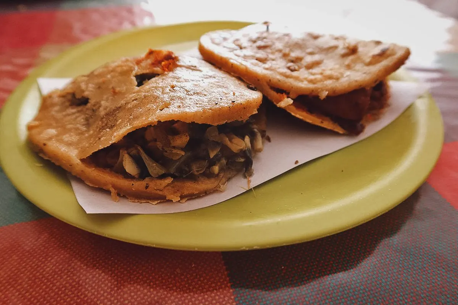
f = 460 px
Looking through the camera, the sliced mushroom at pixel (151, 164) is about 228 mm away.
Measured along its longest side, the fried corn masa shell at pixel (133, 111) is about 121 mm.
